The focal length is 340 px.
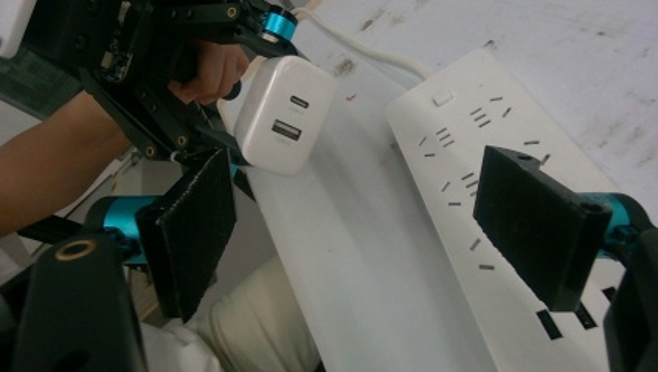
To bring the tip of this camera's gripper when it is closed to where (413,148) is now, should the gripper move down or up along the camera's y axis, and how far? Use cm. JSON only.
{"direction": "up", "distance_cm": 3.3}

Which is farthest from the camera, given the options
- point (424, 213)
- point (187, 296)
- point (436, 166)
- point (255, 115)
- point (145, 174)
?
point (145, 174)

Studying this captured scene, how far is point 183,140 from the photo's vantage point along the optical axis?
0.590ft

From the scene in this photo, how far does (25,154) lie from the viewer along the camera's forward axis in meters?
0.336

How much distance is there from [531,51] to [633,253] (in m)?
0.242

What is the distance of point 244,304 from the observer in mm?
431

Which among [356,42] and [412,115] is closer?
[412,115]

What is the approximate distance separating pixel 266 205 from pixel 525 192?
0.288 metres

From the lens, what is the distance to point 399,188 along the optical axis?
26.5 cm

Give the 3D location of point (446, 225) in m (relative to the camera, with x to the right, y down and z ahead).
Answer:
(0.069, 0.024, 0.199)

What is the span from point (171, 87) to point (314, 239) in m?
0.161

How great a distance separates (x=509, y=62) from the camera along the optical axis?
26.3 cm

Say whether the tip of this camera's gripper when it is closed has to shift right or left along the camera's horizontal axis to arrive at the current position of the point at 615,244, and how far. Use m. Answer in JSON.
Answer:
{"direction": "right", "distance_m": 0.055}

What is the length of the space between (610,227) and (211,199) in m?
0.099

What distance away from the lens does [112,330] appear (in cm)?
4.9

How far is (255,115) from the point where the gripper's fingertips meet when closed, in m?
0.067

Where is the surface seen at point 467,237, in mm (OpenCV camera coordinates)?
(78, 29, 187)

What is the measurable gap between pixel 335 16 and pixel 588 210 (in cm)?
45.9

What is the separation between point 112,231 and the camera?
79 mm

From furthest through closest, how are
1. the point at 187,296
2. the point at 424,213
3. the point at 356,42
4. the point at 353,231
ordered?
the point at 356,42 → the point at 353,231 → the point at 424,213 → the point at 187,296

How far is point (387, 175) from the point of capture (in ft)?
0.915

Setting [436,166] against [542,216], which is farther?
[436,166]

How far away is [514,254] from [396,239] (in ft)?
0.506

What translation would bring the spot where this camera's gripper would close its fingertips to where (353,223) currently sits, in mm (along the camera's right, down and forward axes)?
(11, 25, 163)

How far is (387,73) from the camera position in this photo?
34.1 centimetres

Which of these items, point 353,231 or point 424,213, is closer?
point 424,213

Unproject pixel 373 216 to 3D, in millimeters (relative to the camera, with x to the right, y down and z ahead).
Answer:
(35, 24, 268)
